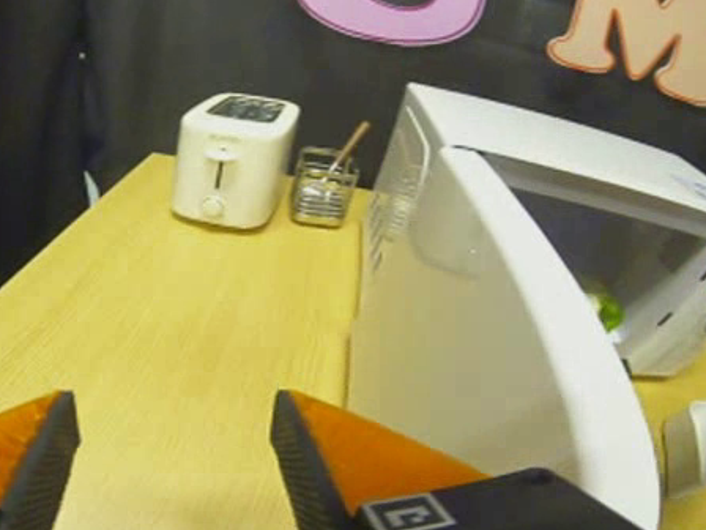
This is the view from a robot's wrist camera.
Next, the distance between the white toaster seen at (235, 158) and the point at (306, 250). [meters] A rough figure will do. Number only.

0.16

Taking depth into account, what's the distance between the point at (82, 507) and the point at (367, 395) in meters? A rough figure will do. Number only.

0.23

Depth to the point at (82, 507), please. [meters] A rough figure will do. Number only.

0.27

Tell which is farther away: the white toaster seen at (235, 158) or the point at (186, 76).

point at (186, 76)

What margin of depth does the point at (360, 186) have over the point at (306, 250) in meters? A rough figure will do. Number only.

0.17

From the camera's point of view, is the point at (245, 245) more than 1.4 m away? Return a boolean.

False

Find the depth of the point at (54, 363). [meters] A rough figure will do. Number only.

0.36

